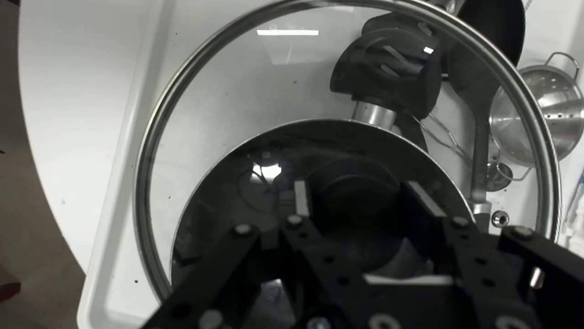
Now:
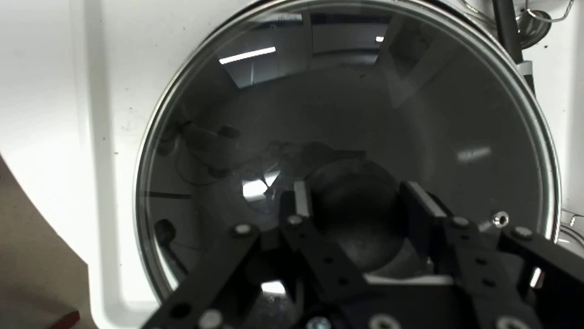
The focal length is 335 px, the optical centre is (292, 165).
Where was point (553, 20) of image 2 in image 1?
[513, 179]
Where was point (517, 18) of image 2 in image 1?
[488, 164]
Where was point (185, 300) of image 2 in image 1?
on the gripper
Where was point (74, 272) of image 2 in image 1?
[28, 245]
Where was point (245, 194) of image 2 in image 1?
hidden
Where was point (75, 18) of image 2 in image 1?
[138, 64]
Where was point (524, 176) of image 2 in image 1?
hidden
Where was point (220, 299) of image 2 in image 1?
on the gripper
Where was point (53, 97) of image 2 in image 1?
[95, 119]
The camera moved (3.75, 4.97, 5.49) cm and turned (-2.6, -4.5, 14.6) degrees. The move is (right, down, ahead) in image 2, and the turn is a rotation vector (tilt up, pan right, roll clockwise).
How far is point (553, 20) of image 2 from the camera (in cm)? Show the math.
Match in image 1: (513, 179)
Lens distortion: small
With the camera's turn undone = (513, 179) rotated by (2.6, 4.5, -14.6) degrees = (548, 101)
Parallax in y = 101 - 20 = 81 px
Pixels from centre = 101 - 165 = -64 px
Depth = (focal length * move down - pixels from centre * move ahead) / parallax = (335 * 4.97 - (-64) * 5.49) / 81 = (1664.95 - (-351.36)) / 81 = 2016.31 / 81 = 24.9 cm
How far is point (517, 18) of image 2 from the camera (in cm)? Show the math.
Match in image 1: (488, 164)
Lens distortion: small
With the camera's turn undone = (488, 164) rotated by (2.6, 4.5, -14.6) degrees = (517, 93)
Parallax in y = 93 - 18 = 75 px
Pixels from centre = 93 - 165 = -72 px
Depth = (focal length * move down - pixels from centre * move ahead) / parallax = (335 * 4.97 - (-72) * 5.49) / 75 = (1664.95 - (-395.28)) / 75 = 2060.23 / 75 = 27.5 cm
